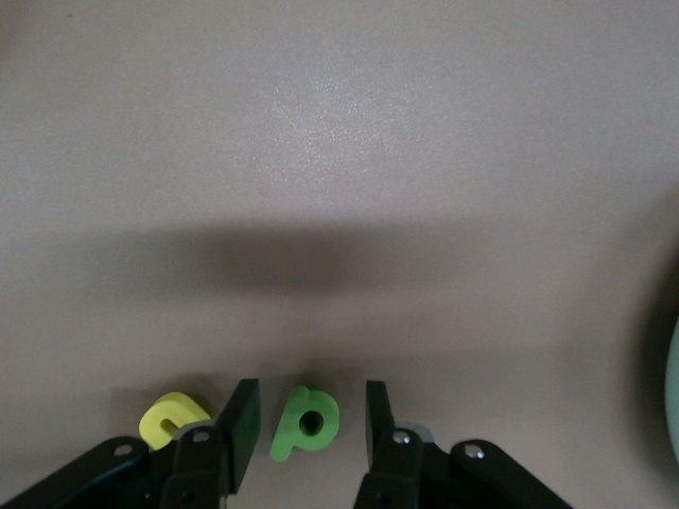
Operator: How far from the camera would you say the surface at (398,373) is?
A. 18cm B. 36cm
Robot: A
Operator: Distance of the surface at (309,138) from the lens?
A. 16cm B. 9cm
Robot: A
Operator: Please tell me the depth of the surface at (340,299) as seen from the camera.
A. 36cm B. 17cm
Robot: B
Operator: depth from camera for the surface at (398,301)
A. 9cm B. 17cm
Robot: B
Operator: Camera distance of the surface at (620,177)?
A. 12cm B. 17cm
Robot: B
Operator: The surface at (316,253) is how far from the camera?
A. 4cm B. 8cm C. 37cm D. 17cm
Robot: D
